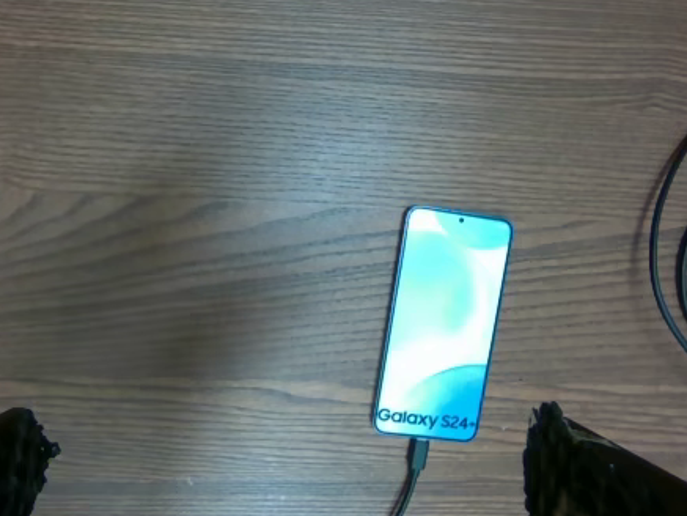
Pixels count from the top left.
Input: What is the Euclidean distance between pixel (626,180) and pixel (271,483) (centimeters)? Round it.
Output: That's roughly 33 cm.
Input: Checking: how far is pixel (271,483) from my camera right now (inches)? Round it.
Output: I'd estimate 14 in.
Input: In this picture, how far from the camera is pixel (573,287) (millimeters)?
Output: I'd estimate 382 mm.
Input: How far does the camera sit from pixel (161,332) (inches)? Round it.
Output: Looks like 13 in.
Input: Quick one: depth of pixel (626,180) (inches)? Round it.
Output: Looks like 15 in.
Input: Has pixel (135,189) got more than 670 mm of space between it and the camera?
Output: Nope.
